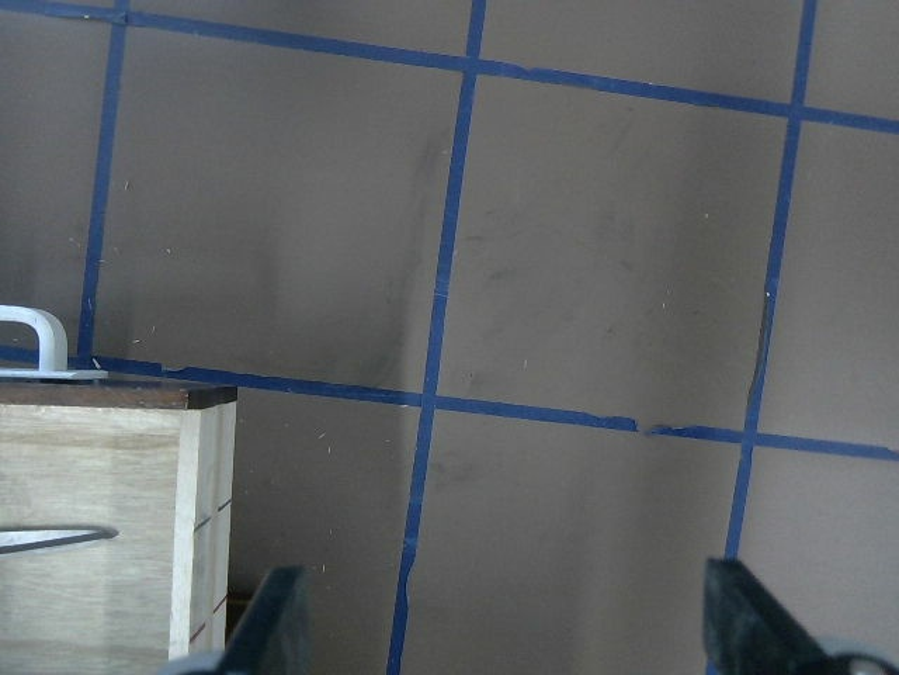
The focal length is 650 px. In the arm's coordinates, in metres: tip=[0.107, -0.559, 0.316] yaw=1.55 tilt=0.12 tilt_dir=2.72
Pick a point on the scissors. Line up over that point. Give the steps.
Scissors: pixel (17, 540)
Where the gripper would land: (453, 424)
Offset right in the image ≈ -0.233 m
Offset up in the image ≈ -0.041 m
Image right, in the arm's axes = (cos(yaw), sin(yaw)) = (cos(1.55), sin(1.55)) = (0.021, 1.000)
Image up, in the arm's axes = (-sin(yaw), cos(yaw)) = (-1.000, 0.021)
Move = offset right × image right + offset up × image up = -0.233 × (0.021, 1.000) + (-0.041) × (-1.000, 0.021) = (0.036, -0.234) m
New position = tip + move = (0.107, -0.559) + (0.036, -0.234) = (0.143, -0.793) m
Length of the move = √(0.036² + (-0.234)²) = 0.237 m
Lined up to begin with (within 0.02 m)? 0.237 ≥ 0.02, so no
